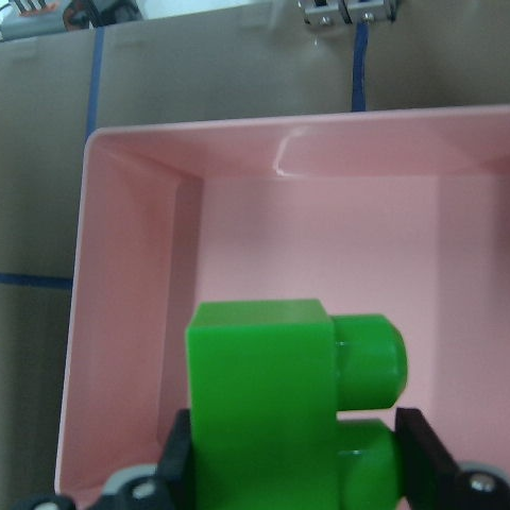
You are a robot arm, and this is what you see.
Estimate the sideways and vertical offset of the green block at [272, 366] from the gripper's line of sight. Use a full sentence.
In the plane perpendicular to the gripper's axis, the tool must move to align with the green block at [272, 366] by 0.9 cm to the left and 3.3 cm up.

Depth estimate for the green block at [272, 366], please. Use a full sentence.
The range from the camera to the green block at [272, 366] is 12.7 cm.

